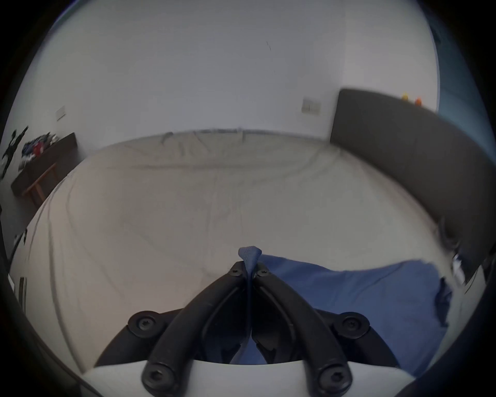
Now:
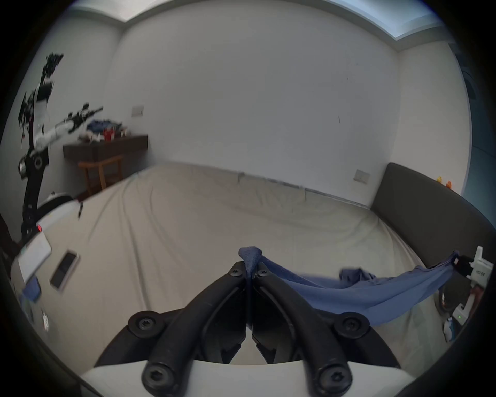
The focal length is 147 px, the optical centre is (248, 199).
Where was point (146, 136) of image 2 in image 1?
[72, 135]
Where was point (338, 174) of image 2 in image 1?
[281, 108]
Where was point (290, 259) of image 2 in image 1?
[203, 211]
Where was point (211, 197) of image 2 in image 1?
[125, 166]
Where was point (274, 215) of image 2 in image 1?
[194, 163]
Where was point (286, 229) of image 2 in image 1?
[207, 174]
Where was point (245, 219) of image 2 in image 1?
[153, 176]
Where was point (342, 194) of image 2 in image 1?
[292, 130]
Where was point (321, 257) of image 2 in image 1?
[257, 198]
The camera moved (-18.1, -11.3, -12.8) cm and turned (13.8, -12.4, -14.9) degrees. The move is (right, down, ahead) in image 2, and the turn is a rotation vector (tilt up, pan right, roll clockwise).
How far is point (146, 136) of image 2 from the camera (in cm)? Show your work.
Same point in image 1: (72, 135)
Lens distortion: too large to triangulate
Estimated depth ≈ 108.0 cm
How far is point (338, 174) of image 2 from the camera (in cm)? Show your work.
Same point in image 1: (281, 108)
Lens distortion: too large to triangulate
Estimated depth ≈ 107.8 cm
